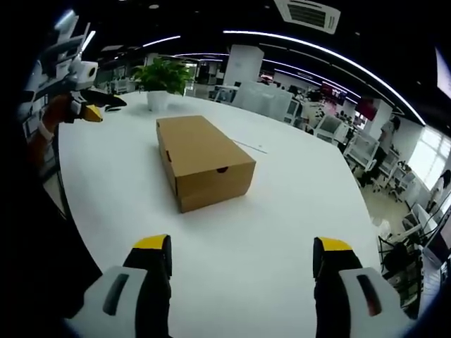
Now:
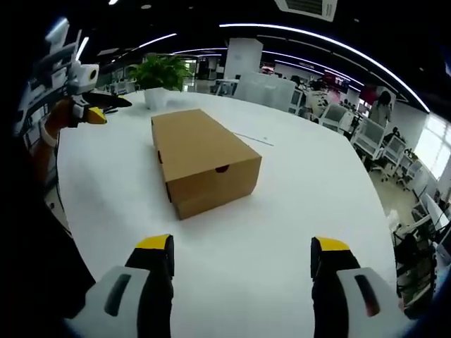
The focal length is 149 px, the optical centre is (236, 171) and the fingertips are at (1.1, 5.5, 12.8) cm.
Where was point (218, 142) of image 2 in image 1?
[219, 147]
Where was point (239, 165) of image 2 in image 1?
[236, 167]
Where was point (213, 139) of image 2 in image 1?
[214, 144]
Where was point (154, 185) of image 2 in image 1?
[157, 182]
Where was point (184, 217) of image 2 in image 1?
[185, 210]
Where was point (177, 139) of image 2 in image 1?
[183, 142]
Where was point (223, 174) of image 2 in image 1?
[223, 175]
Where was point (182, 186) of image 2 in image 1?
[187, 182]
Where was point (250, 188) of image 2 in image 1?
[244, 189]
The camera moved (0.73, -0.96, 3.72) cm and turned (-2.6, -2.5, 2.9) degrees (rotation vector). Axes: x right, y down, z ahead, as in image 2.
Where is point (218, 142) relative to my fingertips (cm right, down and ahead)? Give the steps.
Same point in image 1: (219, 147)
Lens distortion: small
Corrected for the turn = (219, 147) rotated by (2.6, 2.5, -2.9) degrees = (224, 141)
Parallax in x = 224 − 218 = 6 px, too small to triangulate
Estimated depth ≈ 26.9 cm
Right of the camera ≈ -3.2 cm
Down from the camera ≈ -5.4 cm
Offset = (right, down, depth) − fingertips = (-3.2, -5.4, 26.9) − (1.1, 5.5, 12.8) = (-4.3, -10.9, 14.1) cm
If I closed now, would that point be between the fingertips? no
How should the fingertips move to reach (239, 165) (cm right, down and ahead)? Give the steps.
Same point in image 1: (236, 167)
Lens distortion: small
Corrected for the turn = (236, 167) rotated by (2.6, 2.5, -2.9) degrees = (242, 160)
Parallax in y = 160 − 165 = -5 px, too small to triangulate
Estimated depth ≈ 23.1 cm
Right of the camera ≈ 0.6 cm
Down from the camera ≈ -1.1 cm
Offset = (right, down, depth) − fingertips = (0.6, -1.1, 23.1) − (1.1, 5.5, 12.8) = (-0.5, -6.6, 10.3) cm
If I closed now, would that point be between the fingertips? no
